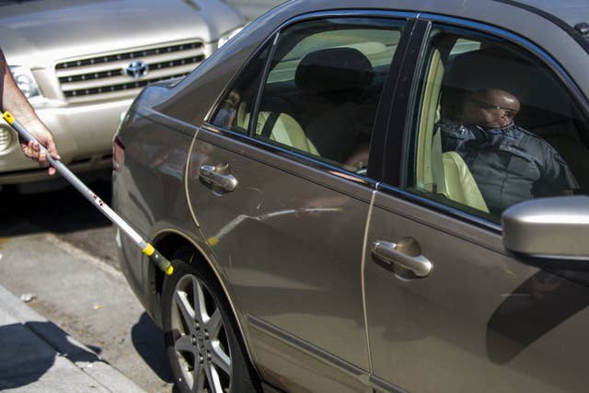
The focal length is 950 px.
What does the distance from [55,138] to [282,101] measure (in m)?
3.03

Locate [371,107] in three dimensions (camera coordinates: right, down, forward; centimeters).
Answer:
(24, -28, 297)

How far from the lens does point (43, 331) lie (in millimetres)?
4801

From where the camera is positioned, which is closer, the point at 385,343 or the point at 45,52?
the point at 385,343

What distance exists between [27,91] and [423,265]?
13.6 ft

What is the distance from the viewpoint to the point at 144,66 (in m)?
6.43

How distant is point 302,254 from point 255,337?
1.57 feet

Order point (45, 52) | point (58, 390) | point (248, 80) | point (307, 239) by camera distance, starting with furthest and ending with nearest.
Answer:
point (45, 52) → point (58, 390) → point (248, 80) → point (307, 239)

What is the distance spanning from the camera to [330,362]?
2.94 meters

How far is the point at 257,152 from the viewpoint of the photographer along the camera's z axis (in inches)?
131

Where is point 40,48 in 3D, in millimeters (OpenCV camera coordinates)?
(-1644, -961, 6137)

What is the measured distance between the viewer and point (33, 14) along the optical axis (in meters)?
6.59

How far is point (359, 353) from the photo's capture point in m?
2.80

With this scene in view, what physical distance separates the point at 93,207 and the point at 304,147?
4045 millimetres

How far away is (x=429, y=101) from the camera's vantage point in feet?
9.10

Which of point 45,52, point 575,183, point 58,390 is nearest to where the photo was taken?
point 575,183

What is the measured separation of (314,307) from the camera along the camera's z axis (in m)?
2.98

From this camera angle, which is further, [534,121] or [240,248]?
[240,248]

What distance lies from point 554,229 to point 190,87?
82.5 inches

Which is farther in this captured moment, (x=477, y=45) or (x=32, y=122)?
(x=32, y=122)

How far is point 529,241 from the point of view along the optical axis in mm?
2064

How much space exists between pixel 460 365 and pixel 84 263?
3.82 meters

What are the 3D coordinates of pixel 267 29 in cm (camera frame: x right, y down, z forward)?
(-10, -61, 347)
